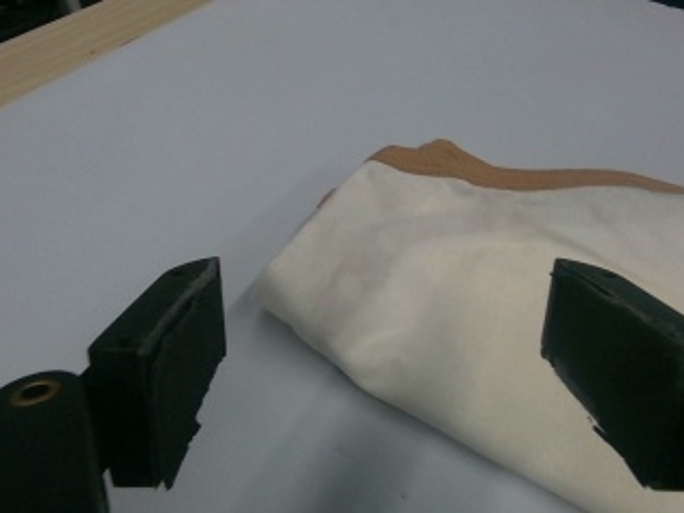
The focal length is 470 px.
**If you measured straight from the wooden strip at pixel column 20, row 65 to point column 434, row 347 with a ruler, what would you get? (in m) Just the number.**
0.304

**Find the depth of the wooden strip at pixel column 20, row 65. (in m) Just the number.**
0.285

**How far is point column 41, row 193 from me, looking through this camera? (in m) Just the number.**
0.192

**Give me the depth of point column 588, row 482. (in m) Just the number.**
0.127

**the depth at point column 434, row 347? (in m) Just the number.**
0.146

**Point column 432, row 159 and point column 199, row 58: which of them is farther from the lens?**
point column 199, row 58

